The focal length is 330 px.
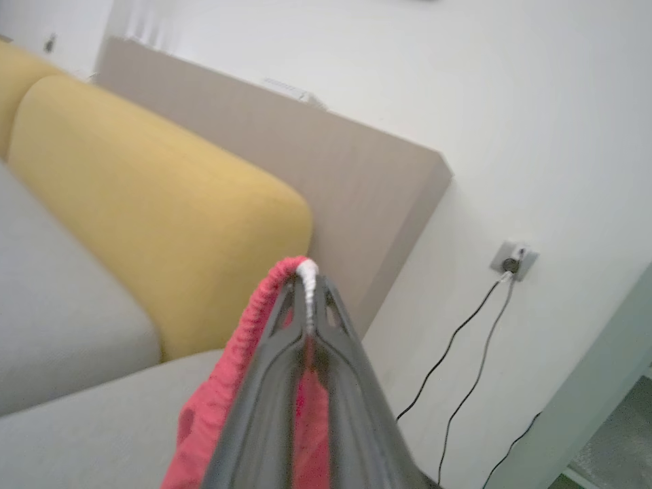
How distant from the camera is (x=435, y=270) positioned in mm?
1030

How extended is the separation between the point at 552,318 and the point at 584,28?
76.6 cm

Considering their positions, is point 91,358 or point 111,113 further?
point 111,113

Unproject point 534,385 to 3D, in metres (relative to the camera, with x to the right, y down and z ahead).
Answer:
(0.575, 0.390, 0.917)

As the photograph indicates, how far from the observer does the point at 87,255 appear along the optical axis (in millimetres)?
727

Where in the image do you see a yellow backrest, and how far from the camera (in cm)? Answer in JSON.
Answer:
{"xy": [144, 204], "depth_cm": 73.0}

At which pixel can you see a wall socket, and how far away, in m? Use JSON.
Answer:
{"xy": [511, 258], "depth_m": 0.926}

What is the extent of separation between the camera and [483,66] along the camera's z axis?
0.987 metres

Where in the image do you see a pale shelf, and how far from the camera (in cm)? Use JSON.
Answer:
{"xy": [619, 374], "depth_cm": 66.8}

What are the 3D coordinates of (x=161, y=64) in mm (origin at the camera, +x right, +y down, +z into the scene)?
(-609, -670, 1212)

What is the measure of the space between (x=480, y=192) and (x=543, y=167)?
165 mm

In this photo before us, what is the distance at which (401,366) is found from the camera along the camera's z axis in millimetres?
1064

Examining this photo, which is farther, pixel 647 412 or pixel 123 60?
pixel 123 60

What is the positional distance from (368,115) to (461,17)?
1.236 ft

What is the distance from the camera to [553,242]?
0.911 m

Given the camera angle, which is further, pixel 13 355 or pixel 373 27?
pixel 373 27

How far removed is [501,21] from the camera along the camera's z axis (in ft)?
3.175

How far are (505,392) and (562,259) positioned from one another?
1.315ft

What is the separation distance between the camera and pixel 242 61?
1.372 m

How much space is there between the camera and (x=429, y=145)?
1043mm
